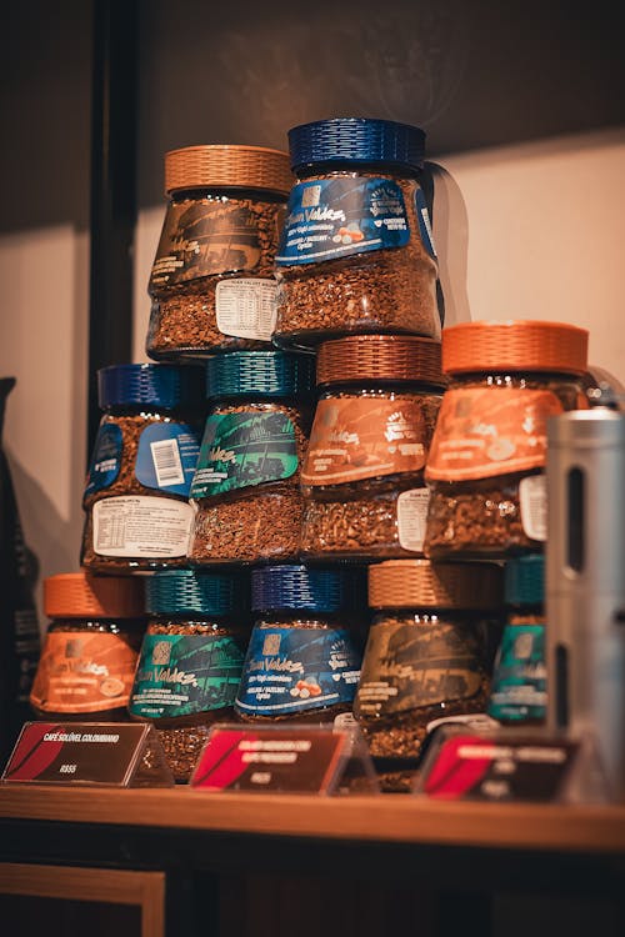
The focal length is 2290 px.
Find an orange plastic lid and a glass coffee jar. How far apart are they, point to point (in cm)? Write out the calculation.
Orange plastic lid: at (514, 346), depth ≈ 116.6 cm
Glass coffee jar: at (499, 434), depth ≈ 115.1 cm
Gap across the image ≈ 4.6 cm
Depth gap = 116.6 - 115.1 = 1.5 cm
Straight-line distance = √(gap across the image² + depth gap²) = √(4.6² + 1.5²) = 4.8 cm
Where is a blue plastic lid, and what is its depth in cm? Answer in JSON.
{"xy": [356, 143], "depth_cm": 127.2}
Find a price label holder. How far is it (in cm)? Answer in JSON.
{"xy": [284, 760], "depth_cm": 112.7}
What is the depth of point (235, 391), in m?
1.306
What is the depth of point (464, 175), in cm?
139.8
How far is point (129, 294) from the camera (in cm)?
156.3
